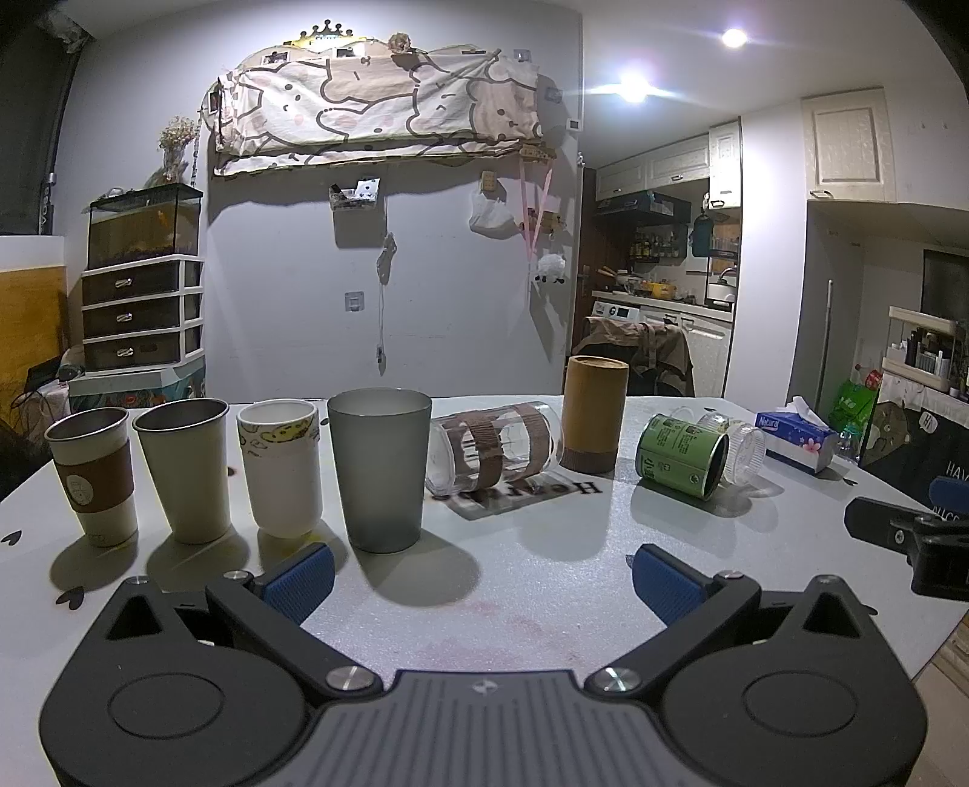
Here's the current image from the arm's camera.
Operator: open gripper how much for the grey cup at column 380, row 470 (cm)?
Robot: 6.5 cm.
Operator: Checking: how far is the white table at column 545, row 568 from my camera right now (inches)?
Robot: 12.8 in.
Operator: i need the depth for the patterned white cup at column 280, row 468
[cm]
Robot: 30.4 cm.
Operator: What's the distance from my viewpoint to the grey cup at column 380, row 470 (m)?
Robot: 0.307 m.
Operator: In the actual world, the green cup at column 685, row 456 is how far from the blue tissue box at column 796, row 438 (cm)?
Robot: 25.6 cm.
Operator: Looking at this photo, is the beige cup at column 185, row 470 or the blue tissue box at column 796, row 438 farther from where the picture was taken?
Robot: The blue tissue box.
